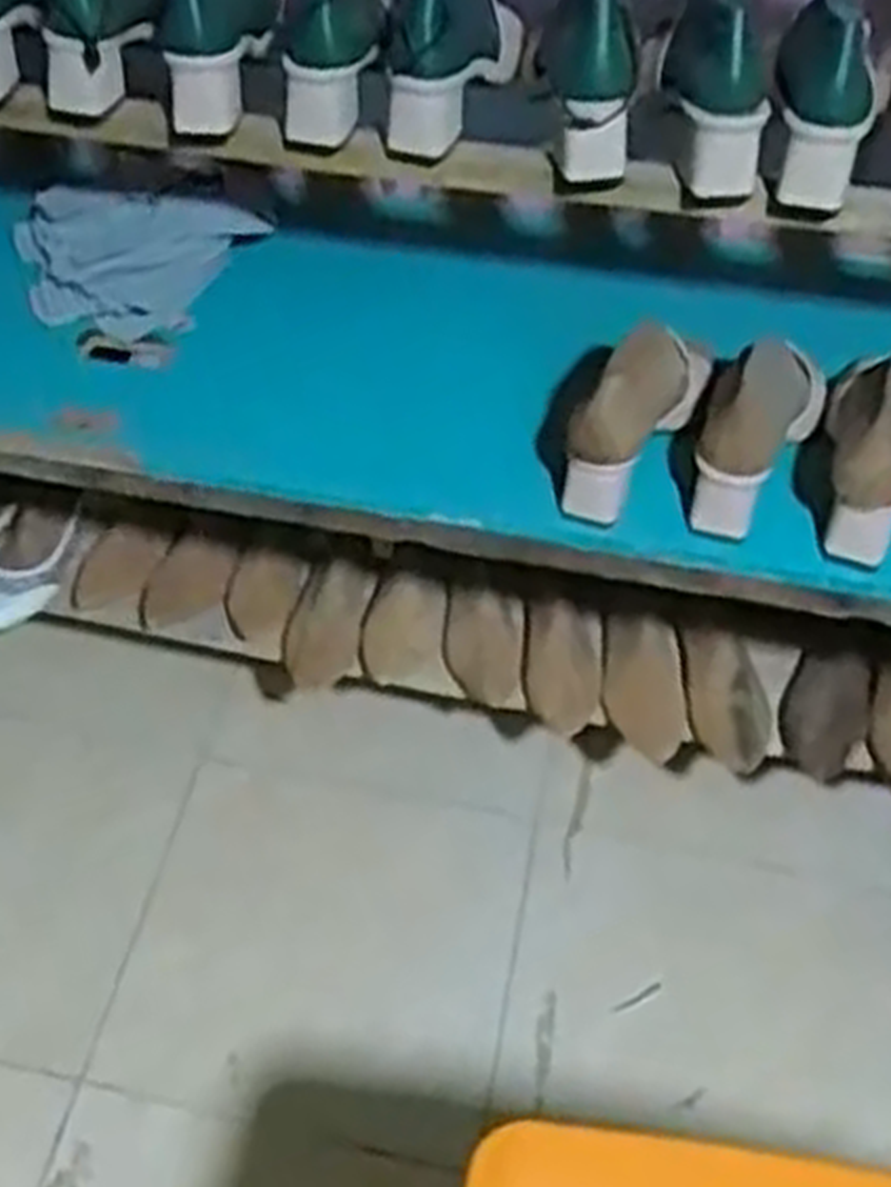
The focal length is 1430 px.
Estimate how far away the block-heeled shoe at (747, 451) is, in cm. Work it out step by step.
Edge pixels: (800, 350), (690, 526)
Physical size across the line of sight: about 16.3 cm
Apparent size = sqrt((800 - 690)^2 + (526 - 350)^2) = 208 px
Depth = focal length * physical size / apparent size = 1430 * 16.3 / 208 = 112.1 cm
